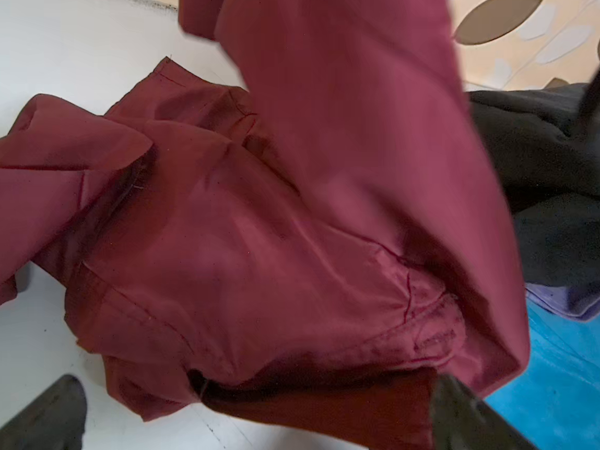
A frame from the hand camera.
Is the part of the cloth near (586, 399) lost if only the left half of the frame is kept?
yes

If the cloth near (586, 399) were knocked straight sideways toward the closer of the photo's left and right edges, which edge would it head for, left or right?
right

